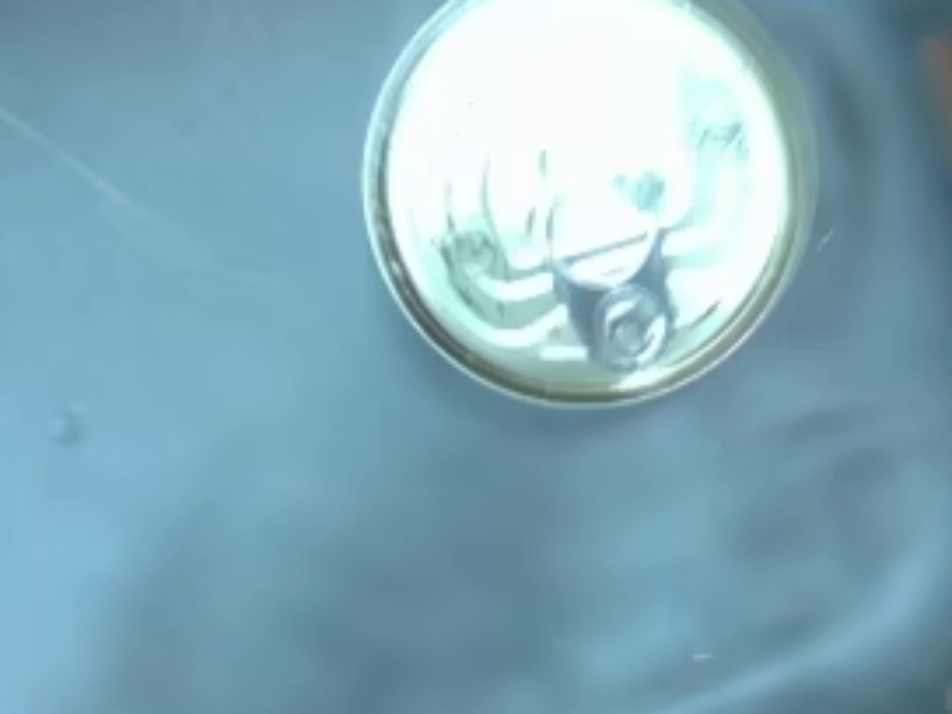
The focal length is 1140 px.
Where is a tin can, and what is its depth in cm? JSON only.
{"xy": [593, 138], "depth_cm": 19.0}
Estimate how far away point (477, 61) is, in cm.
18.7
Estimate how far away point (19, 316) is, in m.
0.22
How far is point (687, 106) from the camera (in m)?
0.19
